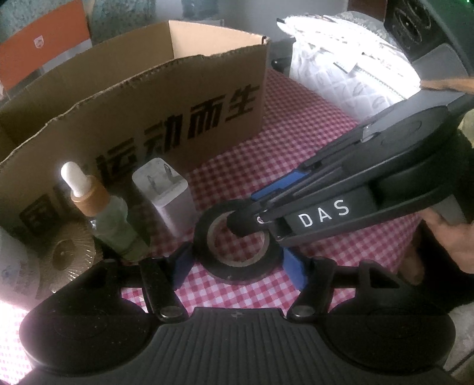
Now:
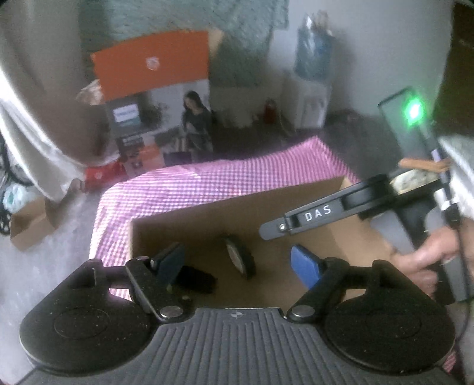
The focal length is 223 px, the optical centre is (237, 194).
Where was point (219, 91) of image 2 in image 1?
hidden
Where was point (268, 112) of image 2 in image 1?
hidden
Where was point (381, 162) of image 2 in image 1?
hidden
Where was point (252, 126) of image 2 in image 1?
hidden
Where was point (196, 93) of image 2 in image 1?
hidden
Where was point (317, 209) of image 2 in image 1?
moved
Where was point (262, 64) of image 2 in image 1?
[150, 19]
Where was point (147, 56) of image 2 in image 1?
[34, 38]
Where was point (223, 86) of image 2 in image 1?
hidden
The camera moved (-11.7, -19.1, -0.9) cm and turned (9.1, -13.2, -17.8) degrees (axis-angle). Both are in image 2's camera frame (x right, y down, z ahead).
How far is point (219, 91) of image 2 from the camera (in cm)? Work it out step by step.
Same point in image 1: hidden, so can't triangulate
Depth by eye ≈ 136.9 cm
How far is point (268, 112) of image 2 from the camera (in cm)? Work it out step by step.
Same point in image 1: hidden, so can't triangulate
Depth by eye ≈ 143.7 cm
